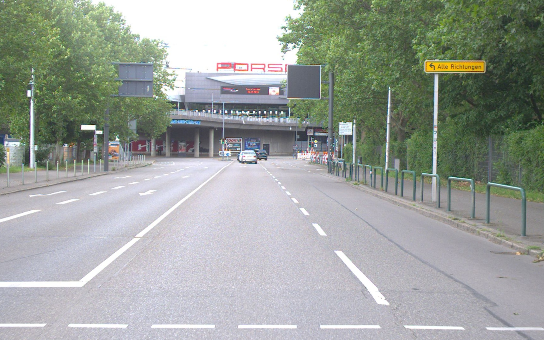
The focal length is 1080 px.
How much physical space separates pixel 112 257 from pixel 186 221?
7.34 meters

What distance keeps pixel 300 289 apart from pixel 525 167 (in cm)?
2905

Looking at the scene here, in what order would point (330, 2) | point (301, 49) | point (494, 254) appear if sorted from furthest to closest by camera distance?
point (301, 49)
point (330, 2)
point (494, 254)

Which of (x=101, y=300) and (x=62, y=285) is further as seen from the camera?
(x=62, y=285)

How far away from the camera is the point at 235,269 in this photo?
14107 millimetres

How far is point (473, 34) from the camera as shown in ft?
109

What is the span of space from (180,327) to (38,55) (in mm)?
46661

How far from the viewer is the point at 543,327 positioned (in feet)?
31.5

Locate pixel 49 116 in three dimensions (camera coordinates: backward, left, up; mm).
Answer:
(-71394, 14656, 3529)

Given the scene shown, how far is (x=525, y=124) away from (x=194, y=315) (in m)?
33.0

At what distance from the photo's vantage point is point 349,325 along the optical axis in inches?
374

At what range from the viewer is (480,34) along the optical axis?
33238mm

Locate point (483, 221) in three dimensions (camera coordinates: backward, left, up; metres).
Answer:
(-23.07, -4.51, -1.10)

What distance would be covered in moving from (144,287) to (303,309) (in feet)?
7.22

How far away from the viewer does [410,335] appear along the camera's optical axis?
9066 millimetres

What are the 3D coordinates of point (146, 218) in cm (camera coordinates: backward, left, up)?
(-2357, 274, -105)

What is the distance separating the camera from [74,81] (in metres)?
75.9

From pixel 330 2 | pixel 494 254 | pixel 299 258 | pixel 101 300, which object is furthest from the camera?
pixel 330 2

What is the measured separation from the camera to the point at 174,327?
9.37m

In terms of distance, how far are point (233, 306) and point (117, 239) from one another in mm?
7881

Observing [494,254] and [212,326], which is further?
[494,254]

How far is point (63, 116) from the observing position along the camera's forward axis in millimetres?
69559
